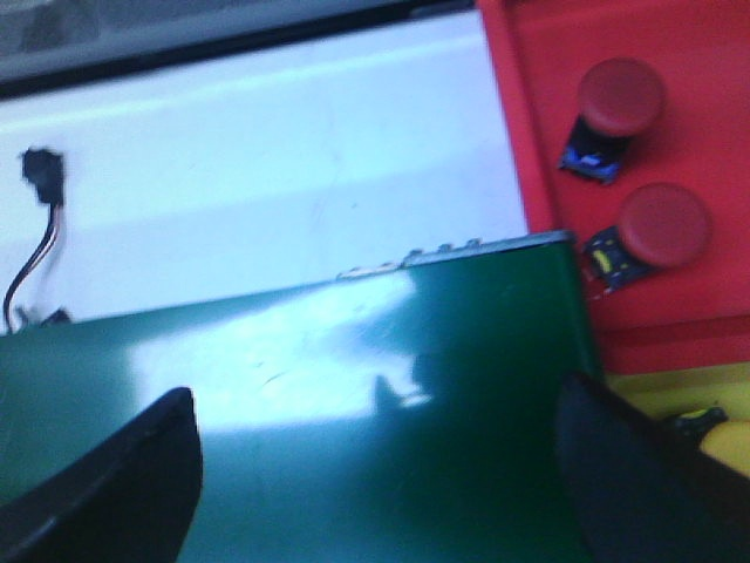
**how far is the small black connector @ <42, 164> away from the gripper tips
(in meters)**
0.349 meters

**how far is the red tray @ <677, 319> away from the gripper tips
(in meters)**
0.252 meters

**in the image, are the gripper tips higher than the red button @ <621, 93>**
no

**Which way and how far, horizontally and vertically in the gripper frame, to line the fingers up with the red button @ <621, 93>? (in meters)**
right by 0.113 meters / up by 0.053 meters

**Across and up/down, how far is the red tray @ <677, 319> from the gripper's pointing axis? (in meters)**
right by 0.163 meters / down by 0.064 meters

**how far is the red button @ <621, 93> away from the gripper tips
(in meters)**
0.215 meters

